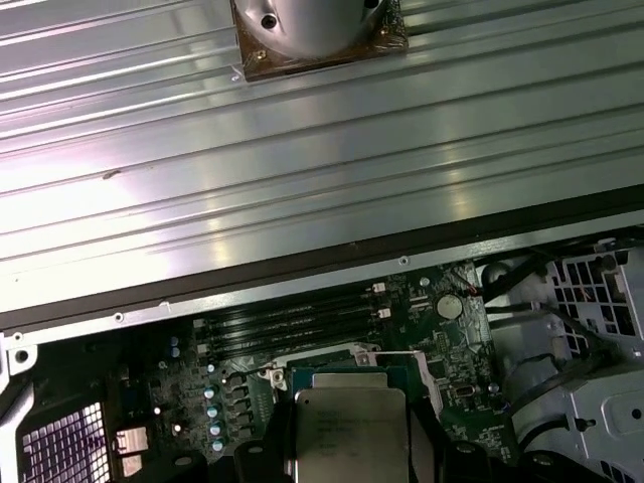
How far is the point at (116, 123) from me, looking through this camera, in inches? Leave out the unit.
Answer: 15.4
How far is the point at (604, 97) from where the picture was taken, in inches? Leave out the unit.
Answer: 14.7
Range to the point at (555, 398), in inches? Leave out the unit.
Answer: 13.0
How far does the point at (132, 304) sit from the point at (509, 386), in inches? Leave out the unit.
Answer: 11.8
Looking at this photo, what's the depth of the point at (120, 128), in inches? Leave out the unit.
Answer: 15.3
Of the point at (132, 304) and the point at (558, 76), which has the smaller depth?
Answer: point at (132, 304)
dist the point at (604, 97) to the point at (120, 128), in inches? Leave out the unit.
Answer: 18.3
